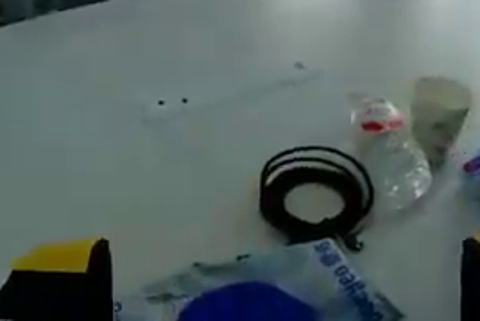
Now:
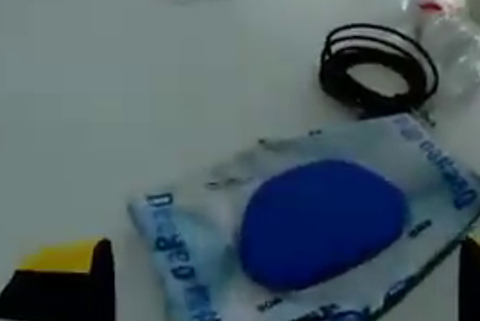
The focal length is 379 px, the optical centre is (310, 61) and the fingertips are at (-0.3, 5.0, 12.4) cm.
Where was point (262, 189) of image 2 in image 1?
[193, 304]
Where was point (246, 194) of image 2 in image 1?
[179, 307]
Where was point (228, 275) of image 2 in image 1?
out of view
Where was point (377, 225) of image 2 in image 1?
out of view
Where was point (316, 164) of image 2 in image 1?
[240, 285]
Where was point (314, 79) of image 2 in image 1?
[254, 203]
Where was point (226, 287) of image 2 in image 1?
out of view
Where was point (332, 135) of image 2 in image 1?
[257, 259]
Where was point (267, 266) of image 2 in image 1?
out of view
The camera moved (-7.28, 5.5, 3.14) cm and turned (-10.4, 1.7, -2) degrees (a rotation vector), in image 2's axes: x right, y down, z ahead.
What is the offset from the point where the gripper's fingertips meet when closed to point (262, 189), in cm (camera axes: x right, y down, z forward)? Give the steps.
Same point in image 1: (193, 304)
Lens distortion: too large to triangulate
Depth ≈ 23.9 cm
Right of the camera ≈ -3.2 cm
Down from the camera ≈ 8.4 cm
Offset = (right, down, depth) - fingertips = (-3.2, 8.4, 23.9) - (-0.3, 5.0, 12.4) = (-2.9, 3.4, 11.5) cm
Is that point where the fingertips would close? no
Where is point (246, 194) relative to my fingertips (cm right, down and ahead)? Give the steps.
Same point in image 1: (179, 307)
Lens distortion: too large to triangulate
Depth ≈ 23.8 cm
Right of the camera ≈ -4.3 cm
Down from the camera ≈ 8.8 cm
Offset = (right, down, depth) - fingertips = (-4.3, 8.8, 23.8) - (-0.3, 5.0, 12.4) = (-4.0, 3.8, 11.4) cm
Is that point where the fingertips would close? no
